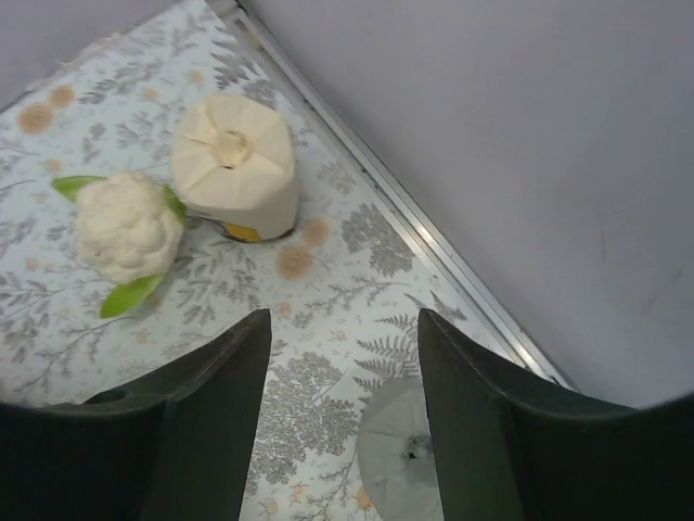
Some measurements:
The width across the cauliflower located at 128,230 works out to 92 mm.
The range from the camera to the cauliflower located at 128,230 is 387 mm.
